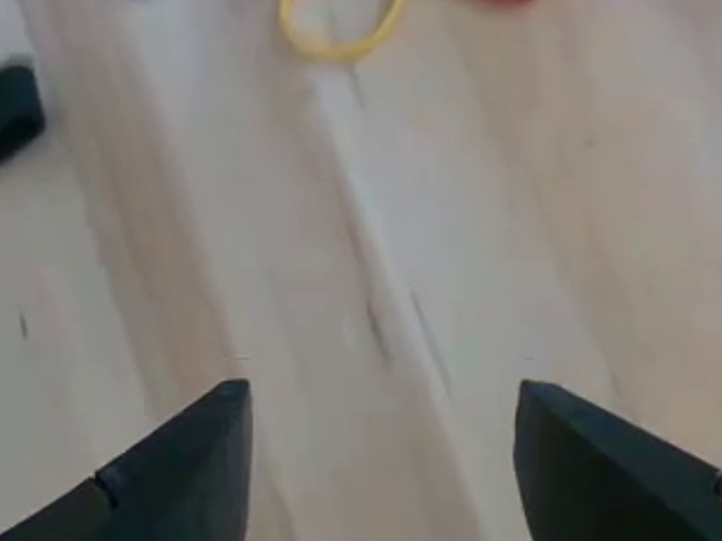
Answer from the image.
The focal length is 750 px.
what depth is point <419, 467> at
Options: 19.2 centimeters | 27.4 centimeters
19.2 centimeters
what depth is point <233, 159> at
Options: 6.1 centimeters | 9.2 centimeters | 21.4 centimeters | 14.1 centimeters
21.4 centimeters
what depth is point <370, 191> at
Options: 21.1 centimeters | 14.2 centimeters | 6.4 centimeters | 9.6 centimeters
21.1 centimeters
